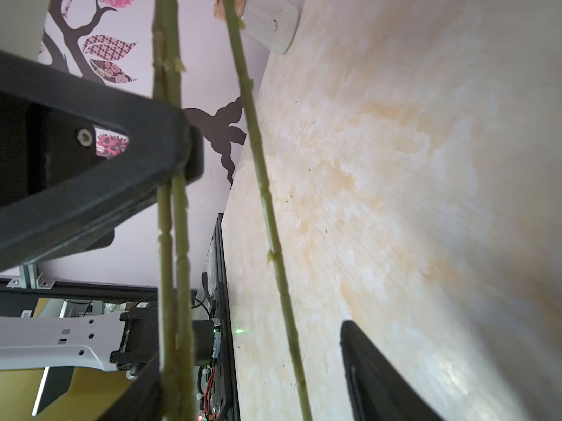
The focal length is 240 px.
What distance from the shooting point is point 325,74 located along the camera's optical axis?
238mm

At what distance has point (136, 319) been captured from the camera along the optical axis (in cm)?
33.0

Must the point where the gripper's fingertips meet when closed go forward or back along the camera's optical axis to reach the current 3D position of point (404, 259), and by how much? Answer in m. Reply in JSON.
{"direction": "forward", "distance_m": 0.033}

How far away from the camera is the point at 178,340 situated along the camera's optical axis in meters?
0.066

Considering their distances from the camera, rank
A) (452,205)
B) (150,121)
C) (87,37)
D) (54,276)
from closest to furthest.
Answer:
(150,121)
(452,205)
(87,37)
(54,276)

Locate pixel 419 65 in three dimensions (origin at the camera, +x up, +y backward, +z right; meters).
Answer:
(0.078, -0.139, 0.080)

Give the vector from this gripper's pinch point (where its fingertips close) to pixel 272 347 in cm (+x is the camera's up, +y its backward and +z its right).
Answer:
(-8.5, -15.2, -0.5)

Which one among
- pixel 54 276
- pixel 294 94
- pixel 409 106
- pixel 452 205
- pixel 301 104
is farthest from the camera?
pixel 54 276

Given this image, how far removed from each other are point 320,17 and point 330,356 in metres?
0.317

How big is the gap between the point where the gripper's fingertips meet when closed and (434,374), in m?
0.075

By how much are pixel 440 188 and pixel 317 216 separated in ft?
0.344

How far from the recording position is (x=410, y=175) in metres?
0.134

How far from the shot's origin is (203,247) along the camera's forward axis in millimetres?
698

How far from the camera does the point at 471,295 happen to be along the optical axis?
101 mm

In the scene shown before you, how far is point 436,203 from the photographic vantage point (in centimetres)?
11.9

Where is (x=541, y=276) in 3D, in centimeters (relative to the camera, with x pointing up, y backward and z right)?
(-2.0, -8.4, 8.6)

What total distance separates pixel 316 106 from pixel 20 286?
2.640 feet

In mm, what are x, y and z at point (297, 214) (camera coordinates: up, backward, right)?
(-3, -245, 16)

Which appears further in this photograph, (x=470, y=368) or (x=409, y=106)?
(x=409, y=106)

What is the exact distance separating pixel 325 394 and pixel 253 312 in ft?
0.524

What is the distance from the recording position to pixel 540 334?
8.3 centimetres

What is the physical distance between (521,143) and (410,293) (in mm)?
74

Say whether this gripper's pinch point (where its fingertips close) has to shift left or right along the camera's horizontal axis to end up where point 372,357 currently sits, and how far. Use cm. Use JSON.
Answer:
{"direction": "right", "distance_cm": 3.3}

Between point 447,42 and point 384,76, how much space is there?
0.134 feet

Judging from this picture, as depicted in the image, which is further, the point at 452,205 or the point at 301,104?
the point at 301,104

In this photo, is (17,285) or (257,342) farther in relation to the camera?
(17,285)

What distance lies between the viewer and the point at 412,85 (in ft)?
0.462
